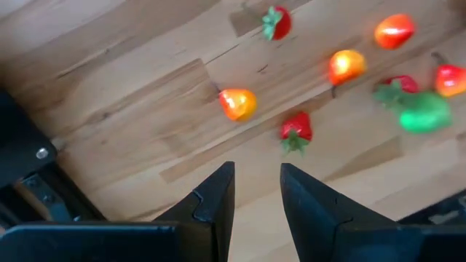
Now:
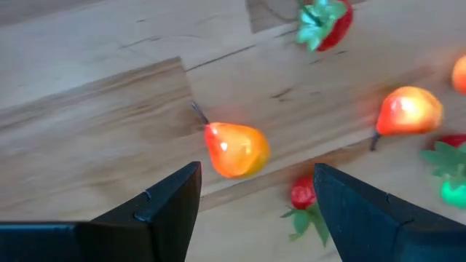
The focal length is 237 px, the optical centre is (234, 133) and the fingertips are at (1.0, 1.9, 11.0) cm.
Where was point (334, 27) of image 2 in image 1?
[277, 26]
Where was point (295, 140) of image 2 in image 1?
[278, 96]
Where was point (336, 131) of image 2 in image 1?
[304, 87]
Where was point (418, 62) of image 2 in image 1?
[348, 34]
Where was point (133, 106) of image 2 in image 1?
[178, 90]
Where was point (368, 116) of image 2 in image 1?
[323, 74]
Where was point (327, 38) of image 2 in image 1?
[275, 32]
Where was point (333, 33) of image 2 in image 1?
[279, 29]
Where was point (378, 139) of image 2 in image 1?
[335, 89]
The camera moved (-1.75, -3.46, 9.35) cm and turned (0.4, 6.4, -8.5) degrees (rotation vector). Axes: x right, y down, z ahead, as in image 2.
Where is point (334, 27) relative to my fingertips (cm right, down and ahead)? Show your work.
In image 1: (277, 26)
Lens distortion: small
With the camera's turn undone = (277, 26) rotated by (-0.4, -6.4, 8.5) degrees = (265, 35)
Shift in x = 265 - 334 = -69 px
Pixels from centre = 265 - 234 = 31 px
Depth = (focal length × move right - pixels from centre × move ahead) / shift = (237 × (-1.75) - 31 × 9.35) / (-69) = (-414.75 - 289.85) / (-69) = -704.6 / (-69) = 10.2 cm
Right of the camera = (x - centre x) × depth / focal length = (334 - 234) × 10.2 / 237 = 4.3 cm
Down from the camera = (y - centre y) × depth / focal length = (27 - 133) × 10.2 / 237 = -4.6 cm
From the fingertips = (right, down, depth) - fingertips = (4.3, -4.6, 10.2) - (1.0, 1.9, 11.0) = (3.3, -6.5, -0.8) cm
Between the fingers? no
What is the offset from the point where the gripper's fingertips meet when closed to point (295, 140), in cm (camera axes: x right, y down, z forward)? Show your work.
In image 1: (278, 96)
Lens distortion: small
With the camera's turn undone = (278, 96) rotated by (-0.4, -6.4, 8.5) degrees = (256, 103)
Shift in x = 256 - 295 = -39 px
Pixels from centre = 256 - 234 = 22 px
Depth = (focal length × move right - pixels from centre × move ahead) / shift = (237 × (-1.75) - 22 × 9.35) / (-39) = (-414.75 - 205.7) / (-39) = -620.45 / (-39) = 15.9 cm
Right of the camera = (x - centre x) × depth / focal length = (295 - 234) × 15.9 / 237 = 4.1 cm
Down from the camera = (y - centre y) × depth / focal length = (140 - 133) × 15.9 / 237 = 0.5 cm
From the fingertips = (right, down, depth) - fingertips = (4.1, 0.5, 15.9) - (1.0, 1.9, 11.0) = (3.1, -1.4, 4.9) cm
Between the fingers? no
